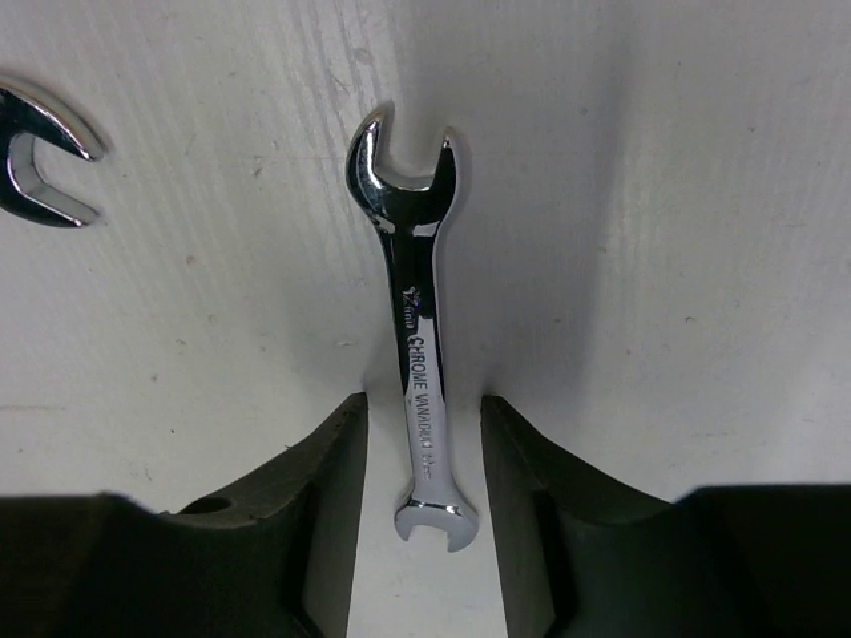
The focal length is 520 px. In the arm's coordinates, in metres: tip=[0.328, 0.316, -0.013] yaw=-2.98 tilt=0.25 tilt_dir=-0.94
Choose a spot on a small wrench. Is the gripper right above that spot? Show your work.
Small wrench: pixel (415, 352)
Going straight down, the gripper lands at: (424, 404)
Offset right in the image ≈ -0.002 m
Offset up in the image ≈ 0.021 m
Image right, in the arm's axes = (cos(yaw), sin(yaw)) = (cos(-2.98), sin(-2.98)) = (-0.987, -0.161)
Image up, in the arm's axes = (-sin(yaw), cos(yaw)) = (0.161, -0.987)
Move = offset right × image right + offset up × image up = -0.002 × (-0.987, -0.161) + 0.021 × (0.161, -0.987) = (0.005, -0.020) m
Target = tip + move = (0.328, 0.316) + (0.005, -0.020) = (0.333, 0.296) m
Length of the move = √(0.005² + (-0.020)²) = 0.021 m
Lined up (within 0.02 m)? 0.021 ≥ 0.02, so no
